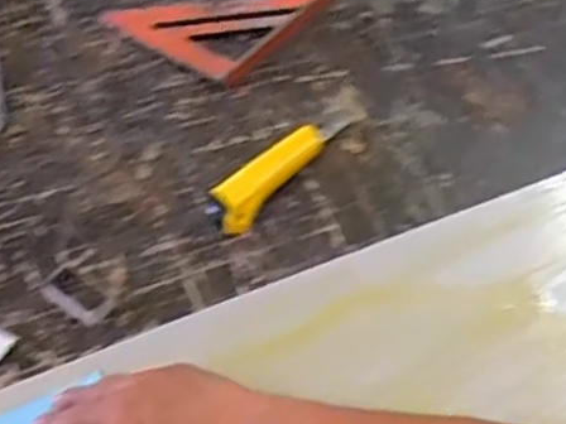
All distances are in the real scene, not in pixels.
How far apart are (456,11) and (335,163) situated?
10.36 inches

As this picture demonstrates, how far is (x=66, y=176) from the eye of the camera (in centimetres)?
68.8

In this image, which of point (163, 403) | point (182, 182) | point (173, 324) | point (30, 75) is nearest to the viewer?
point (163, 403)

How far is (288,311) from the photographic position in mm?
600

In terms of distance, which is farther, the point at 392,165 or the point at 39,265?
the point at 392,165

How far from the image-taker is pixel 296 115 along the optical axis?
74.6cm

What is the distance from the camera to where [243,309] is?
0.596 m

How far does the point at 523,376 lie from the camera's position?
588 mm

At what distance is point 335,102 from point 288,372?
0.283 m

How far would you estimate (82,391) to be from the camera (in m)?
0.529

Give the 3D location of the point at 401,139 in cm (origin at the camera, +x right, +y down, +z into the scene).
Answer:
(10.7, -6.6, 71.5)

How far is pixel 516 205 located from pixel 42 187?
15.86 inches

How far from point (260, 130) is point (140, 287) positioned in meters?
0.196

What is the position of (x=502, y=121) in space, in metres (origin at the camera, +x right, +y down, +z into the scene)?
(0.201, -0.083, 0.724)

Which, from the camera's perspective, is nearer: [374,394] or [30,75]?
[374,394]

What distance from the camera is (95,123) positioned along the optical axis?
72.8cm

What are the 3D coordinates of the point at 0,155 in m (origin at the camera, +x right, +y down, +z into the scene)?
(-0.252, -0.050, 0.707)

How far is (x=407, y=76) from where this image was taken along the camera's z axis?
77.4cm

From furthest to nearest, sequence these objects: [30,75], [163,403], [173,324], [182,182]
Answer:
1. [30,75]
2. [182,182]
3. [173,324]
4. [163,403]

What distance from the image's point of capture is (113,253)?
25.05 inches

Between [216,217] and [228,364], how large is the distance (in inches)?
4.54

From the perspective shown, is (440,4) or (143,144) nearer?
(143,144)

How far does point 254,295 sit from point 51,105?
0.296 m
